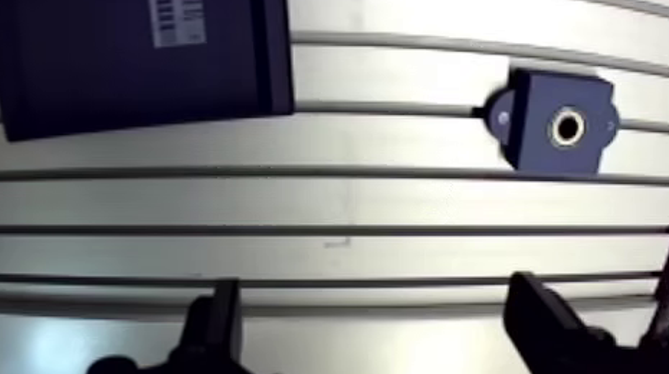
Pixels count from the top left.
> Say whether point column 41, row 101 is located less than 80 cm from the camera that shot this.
Yes.
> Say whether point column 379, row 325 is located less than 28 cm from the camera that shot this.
No.
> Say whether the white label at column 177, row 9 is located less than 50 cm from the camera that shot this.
Yes.
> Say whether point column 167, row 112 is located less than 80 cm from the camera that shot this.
Yes.
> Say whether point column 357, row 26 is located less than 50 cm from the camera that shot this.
Yes.
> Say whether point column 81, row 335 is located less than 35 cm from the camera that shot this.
No.
